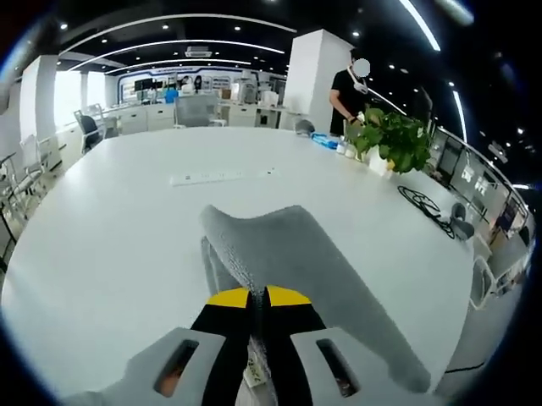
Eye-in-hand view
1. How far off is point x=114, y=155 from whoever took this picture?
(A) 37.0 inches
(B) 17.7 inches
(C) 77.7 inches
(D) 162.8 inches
B
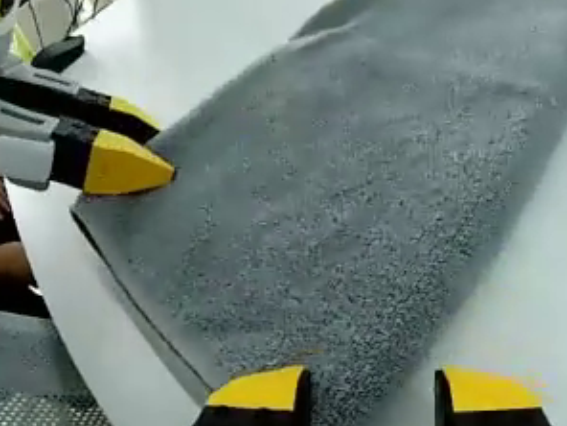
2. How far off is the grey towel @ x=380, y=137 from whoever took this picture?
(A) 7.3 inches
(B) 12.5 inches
A
